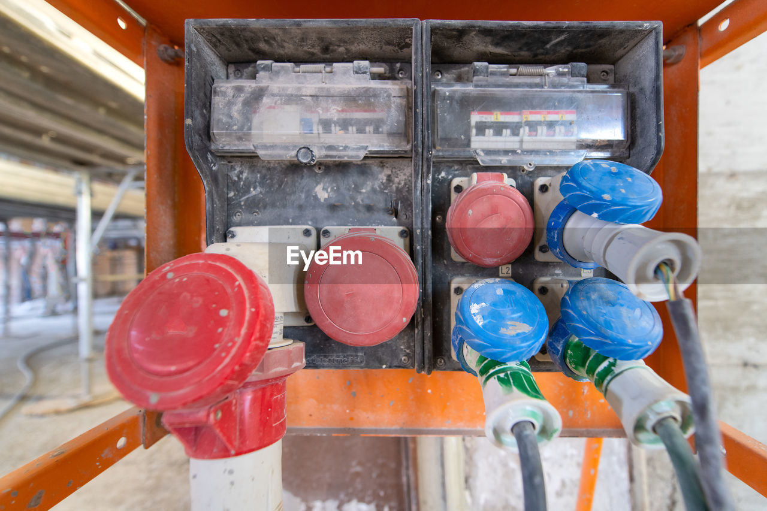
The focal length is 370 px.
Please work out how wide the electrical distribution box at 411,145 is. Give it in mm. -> 407 mm
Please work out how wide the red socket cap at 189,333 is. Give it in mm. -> 104 mm
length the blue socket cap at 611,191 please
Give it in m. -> 0.067 m
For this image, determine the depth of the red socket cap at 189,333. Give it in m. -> 0.208 m
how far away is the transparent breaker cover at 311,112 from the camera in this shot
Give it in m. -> 0.318 m
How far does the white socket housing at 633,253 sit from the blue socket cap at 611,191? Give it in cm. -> 4.6 cm
